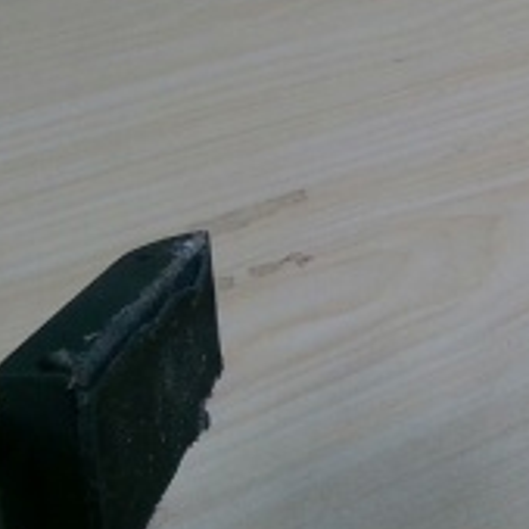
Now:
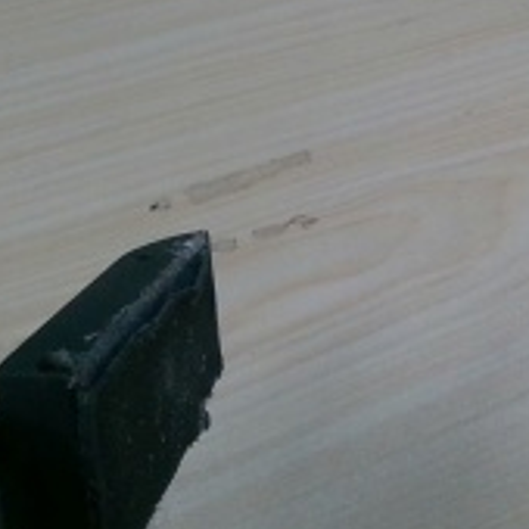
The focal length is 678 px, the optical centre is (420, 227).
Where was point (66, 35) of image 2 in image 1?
[74, 77]
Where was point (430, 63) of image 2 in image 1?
[424, 101]
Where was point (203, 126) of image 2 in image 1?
[203, 165]
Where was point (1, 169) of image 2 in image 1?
[8, 209]
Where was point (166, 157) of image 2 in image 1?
[167, 196]
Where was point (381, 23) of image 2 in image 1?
[376, 62]
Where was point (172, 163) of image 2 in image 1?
[173, 202]
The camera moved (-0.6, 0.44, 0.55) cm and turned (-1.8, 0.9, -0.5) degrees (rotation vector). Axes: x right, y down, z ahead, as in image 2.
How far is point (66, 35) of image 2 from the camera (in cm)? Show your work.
Match in image 1: (74, 77)
Lens distortion: small
With the camera's turn undone = (74, 77) rotated by (1.8, -0.9, 0.5) degrees = (59, 50)
Parallax in y = 50 - 35 = 15 px
Pixels from centre = 50 - 227 = -177 px
Depth = (focal length * move down - pixels from centre * move ahead) / parallax = (678 * 0.44 - (-177) * 0.55) / 15 = (298.32 - (-97.35)) / 15 = 395.67 / 15 = 26.4 cm
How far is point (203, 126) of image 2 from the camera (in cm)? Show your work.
Match in image 1: (203, 165)
Lens distortion: small
With the camera's turn undone = (203, 165) rotated by (1.8, -0.9, 0.5) degrees = (191, 141)
Parallax in y = 141 - 126 = 15 px
Pixels from centre = 141 - 227 = -86 px
Depth = (focal length * move down - pixels from centre * move ahead) / parallax = (678 * 0.44 - (-86) * 0.55) / 15 = (298.32 - (-47.3)) / 15 = 345.62 / 15 = 23.0 cm
